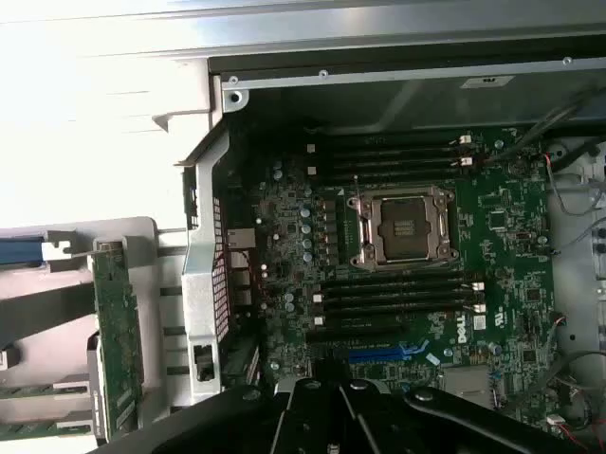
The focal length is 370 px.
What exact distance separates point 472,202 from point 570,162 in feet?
0.377

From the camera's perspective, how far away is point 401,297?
352mm

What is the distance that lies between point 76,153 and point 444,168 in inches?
14.28

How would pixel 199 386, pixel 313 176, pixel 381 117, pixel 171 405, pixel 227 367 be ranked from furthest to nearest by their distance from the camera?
pixel 171 405, pixel 313 176, pixel 381 117, pixel 227 367, pixel 199 386

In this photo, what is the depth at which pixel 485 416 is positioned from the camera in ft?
0.291

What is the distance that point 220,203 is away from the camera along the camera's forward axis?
316mm

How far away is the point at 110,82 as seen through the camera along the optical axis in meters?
0.372

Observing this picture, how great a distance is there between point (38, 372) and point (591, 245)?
22.03 inches

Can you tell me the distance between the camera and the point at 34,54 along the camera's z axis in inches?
14.66

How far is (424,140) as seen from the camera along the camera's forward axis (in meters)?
0.356

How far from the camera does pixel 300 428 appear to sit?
8.0 cm

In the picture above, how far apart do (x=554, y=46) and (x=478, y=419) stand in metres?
0.226

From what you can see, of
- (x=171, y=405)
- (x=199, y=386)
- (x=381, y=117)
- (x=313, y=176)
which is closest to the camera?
(x=199, y=386)

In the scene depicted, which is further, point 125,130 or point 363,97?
point 125,130

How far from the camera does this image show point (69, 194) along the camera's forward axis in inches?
14.57

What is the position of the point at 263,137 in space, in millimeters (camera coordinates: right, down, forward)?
(-37, -84, 352)

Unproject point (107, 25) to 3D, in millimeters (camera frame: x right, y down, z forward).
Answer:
(-196, -203, 372)

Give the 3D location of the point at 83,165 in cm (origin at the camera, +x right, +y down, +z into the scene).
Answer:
(-22.0, -6.2, 37.2)

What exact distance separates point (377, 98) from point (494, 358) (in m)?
0.268

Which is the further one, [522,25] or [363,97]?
[522,25]

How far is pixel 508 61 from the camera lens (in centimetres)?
21.5

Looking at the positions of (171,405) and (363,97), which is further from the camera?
(171,405)
